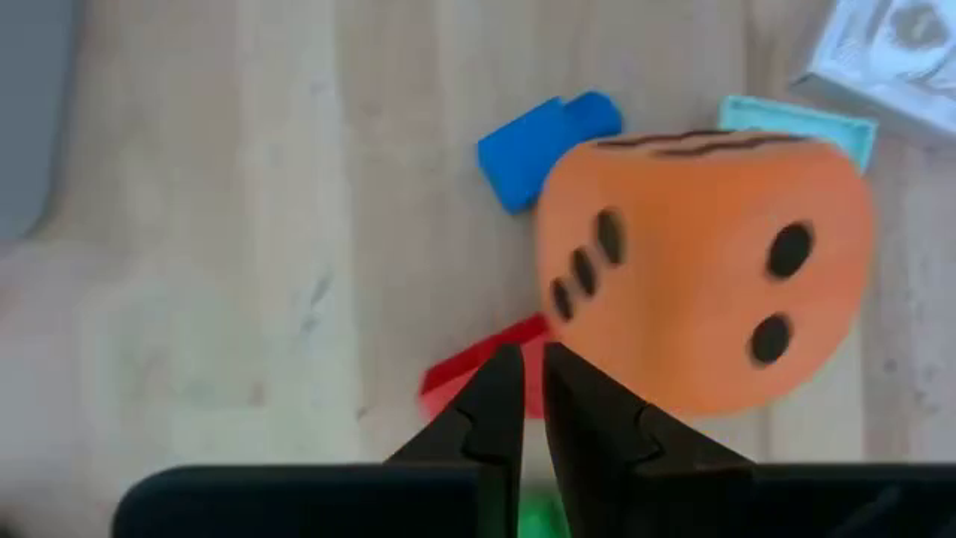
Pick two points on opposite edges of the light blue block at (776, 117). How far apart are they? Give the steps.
Physical size ≈ 6.5 cm
Opposite edges: (724, 101), (873, 147)
Apparent size = √((873 − 724)² + (147 − 101)²) = 156 px
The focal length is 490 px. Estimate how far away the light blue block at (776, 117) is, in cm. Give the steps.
Distance from the camera = focal length × physical size ÷ apparent size = 490 × 6.5 ÷ 156 = 20.4 cm
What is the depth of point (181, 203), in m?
0.233
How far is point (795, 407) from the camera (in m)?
0.224
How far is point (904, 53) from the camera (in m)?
0.198
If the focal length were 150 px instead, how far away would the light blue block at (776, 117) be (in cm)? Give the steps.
Distance from the camera = focal length × physical size ÷ apparent size = 150 × 6.5 ÷ 156 = 6.2 cm
